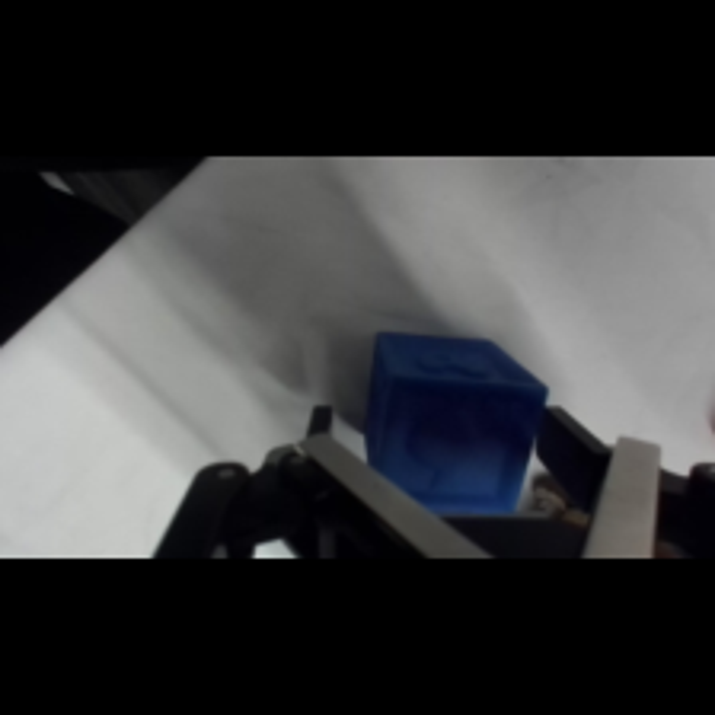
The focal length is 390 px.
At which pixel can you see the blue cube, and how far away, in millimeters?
(451,419), 138 millimeters

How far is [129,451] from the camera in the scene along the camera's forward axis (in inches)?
7.55

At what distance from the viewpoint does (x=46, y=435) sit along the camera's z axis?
0.19 metres

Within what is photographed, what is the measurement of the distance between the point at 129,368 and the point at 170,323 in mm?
31

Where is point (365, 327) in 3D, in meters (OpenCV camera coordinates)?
(0.003, -0.016, 0.175)

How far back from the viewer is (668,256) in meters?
0.17

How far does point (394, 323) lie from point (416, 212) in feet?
0.16

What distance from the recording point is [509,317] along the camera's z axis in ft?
0.58

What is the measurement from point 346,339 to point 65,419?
141 millimetres

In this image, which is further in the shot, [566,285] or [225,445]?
[225,445]

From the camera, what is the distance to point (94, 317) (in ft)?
0.56

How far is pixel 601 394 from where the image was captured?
0.622 ft

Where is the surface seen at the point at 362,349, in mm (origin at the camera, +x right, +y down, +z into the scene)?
(2, -6, 179)

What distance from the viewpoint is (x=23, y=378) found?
0.584 ft

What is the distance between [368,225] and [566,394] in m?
0.12

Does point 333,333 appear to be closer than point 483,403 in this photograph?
No

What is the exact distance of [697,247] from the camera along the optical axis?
168 mm
